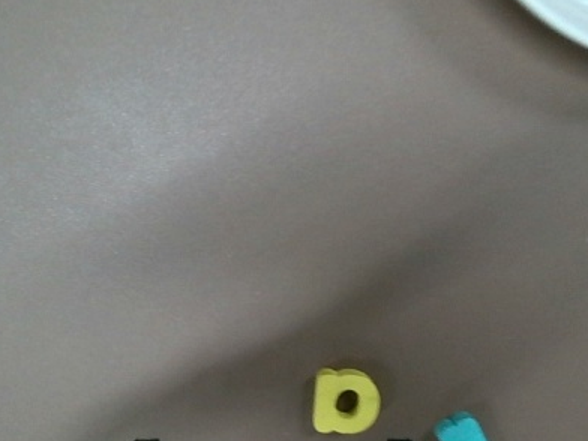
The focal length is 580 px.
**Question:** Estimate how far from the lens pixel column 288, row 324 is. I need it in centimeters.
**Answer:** 22.8

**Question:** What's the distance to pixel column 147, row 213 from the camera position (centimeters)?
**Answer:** 22.0

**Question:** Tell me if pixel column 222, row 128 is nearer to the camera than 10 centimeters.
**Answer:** nope

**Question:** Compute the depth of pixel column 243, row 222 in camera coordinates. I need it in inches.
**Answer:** 8.8

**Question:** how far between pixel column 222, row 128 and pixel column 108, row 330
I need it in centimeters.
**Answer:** 8.8

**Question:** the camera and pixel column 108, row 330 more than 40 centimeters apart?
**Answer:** nope

